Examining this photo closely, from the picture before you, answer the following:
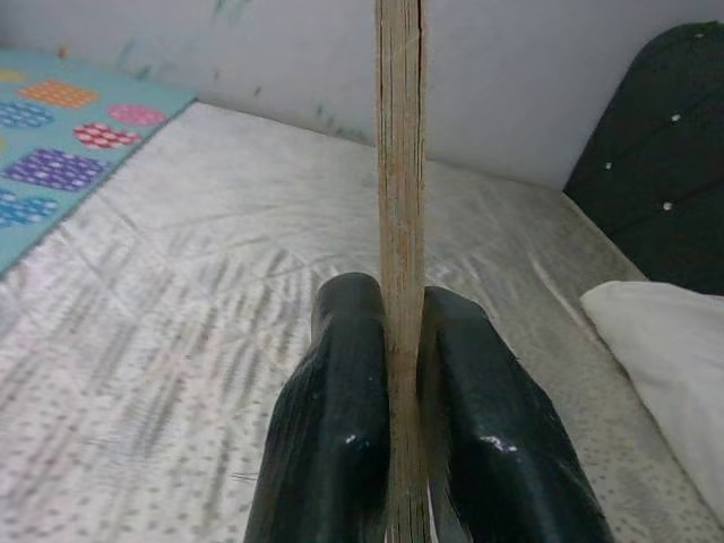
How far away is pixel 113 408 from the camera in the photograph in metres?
0.467

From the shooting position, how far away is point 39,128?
89.6 cm

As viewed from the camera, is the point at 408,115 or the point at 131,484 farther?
the point at 131,484

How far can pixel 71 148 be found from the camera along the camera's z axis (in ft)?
2.851

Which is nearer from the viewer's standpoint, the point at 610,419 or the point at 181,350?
the point at 181,350

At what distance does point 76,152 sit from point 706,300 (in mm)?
1147

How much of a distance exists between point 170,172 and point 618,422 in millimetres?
886

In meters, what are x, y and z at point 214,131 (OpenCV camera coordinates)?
(-0.372, -0.340, 1.124)

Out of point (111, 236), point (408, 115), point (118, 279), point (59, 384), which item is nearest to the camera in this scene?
point (408, 115)

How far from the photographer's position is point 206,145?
3.441 ft

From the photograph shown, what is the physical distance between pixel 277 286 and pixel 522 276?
51.4 centimetres

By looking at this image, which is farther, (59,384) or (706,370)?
(706,370)

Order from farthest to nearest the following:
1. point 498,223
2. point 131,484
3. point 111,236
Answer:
point 498,223 > point 111,236 > point 131,484

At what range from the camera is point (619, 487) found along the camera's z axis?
566mm

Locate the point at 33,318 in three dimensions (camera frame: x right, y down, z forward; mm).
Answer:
(-386, 55, 532)

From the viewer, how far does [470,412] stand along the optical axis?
2.41 inches

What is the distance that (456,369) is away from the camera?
0.067 metres

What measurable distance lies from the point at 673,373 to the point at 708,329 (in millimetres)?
101

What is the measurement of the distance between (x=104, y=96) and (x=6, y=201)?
0.513 m

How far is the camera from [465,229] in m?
1.053

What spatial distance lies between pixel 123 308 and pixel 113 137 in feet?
1.762

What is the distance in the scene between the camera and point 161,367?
523mm

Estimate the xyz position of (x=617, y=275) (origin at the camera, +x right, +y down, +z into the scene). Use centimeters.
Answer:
(58.4, 1.0, 107.5)
